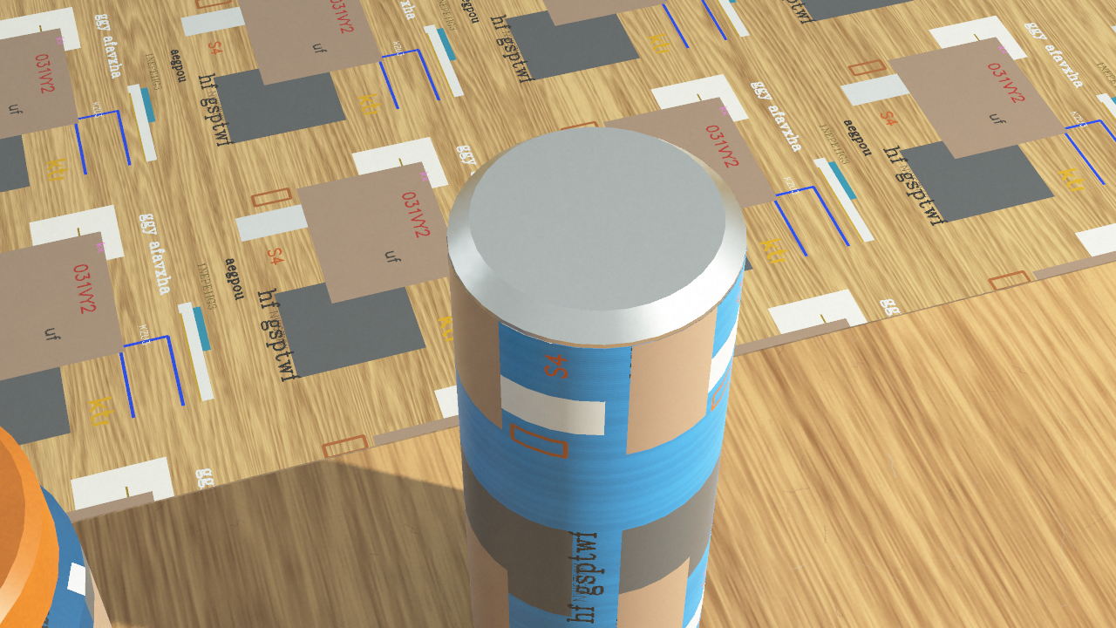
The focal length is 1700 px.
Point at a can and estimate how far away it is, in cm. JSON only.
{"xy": [592, 376], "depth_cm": 28.9}
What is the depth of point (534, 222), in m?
0.296
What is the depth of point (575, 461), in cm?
30.8
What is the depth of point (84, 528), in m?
0.414
